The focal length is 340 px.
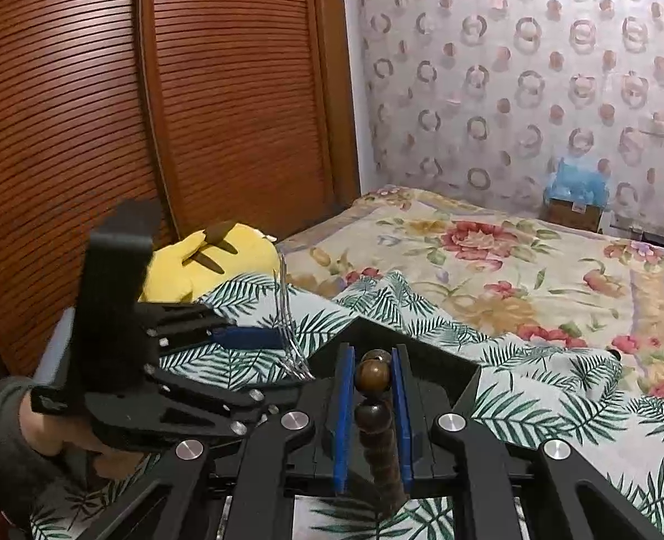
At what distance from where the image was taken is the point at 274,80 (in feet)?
3.554

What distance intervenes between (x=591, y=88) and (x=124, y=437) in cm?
211.3

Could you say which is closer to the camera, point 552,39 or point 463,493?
point 463,493

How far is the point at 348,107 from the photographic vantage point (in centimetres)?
207.1

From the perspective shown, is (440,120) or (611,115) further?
(440,120)

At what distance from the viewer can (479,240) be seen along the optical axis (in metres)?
1.111

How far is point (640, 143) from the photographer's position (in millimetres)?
1163

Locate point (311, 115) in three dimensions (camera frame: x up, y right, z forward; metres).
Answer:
(0.616, -0.094, 1.276)

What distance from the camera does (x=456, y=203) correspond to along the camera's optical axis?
1389mm

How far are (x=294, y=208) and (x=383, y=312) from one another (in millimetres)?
728

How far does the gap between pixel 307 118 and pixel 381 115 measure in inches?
43.26

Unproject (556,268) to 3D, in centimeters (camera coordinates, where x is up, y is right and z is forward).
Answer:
(0.4, 69.3, 90.0)

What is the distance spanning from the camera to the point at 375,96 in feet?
6.930

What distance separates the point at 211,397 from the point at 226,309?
0.319 metres

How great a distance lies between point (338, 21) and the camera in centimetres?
175.9

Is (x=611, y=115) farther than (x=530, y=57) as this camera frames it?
No

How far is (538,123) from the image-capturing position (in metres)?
1.537

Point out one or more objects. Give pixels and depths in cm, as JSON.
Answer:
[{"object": "slatted wooden wardrobe", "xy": [97, 130], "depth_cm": 70.6}]
